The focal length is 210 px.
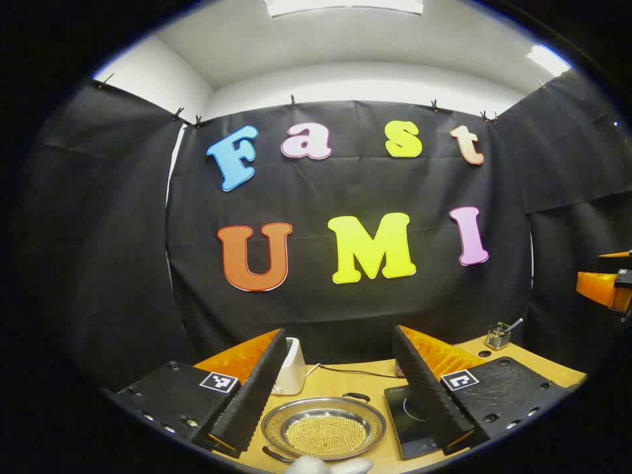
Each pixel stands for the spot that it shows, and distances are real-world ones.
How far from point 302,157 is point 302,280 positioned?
1.929 ft

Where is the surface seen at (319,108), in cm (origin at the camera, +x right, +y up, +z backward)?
(-0.6, 74.7, -90.0)

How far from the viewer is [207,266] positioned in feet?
2.58

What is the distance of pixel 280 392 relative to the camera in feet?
1.35

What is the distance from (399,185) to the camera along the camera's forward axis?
82.5 cm

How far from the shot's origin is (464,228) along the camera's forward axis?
2.422 ft

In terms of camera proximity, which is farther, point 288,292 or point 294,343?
point 288,292

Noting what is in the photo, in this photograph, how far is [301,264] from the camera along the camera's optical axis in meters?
0.79

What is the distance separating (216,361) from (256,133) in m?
1.06

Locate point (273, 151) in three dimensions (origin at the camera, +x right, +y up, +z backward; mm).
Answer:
(-203, 437, -875)

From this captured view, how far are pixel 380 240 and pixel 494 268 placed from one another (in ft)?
1.79

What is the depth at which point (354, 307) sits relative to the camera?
739mm

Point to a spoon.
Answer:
[515,325]

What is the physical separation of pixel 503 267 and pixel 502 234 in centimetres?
17.4

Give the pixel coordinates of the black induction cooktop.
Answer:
(407, 415)

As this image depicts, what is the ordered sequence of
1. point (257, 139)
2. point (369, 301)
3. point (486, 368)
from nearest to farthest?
point (486, 368)
point (369, 301)
point (257, 139)

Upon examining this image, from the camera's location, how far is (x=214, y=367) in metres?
0.08

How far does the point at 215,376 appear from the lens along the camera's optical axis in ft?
0.21

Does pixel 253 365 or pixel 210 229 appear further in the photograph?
pixel 210 229

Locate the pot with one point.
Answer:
[325,428]
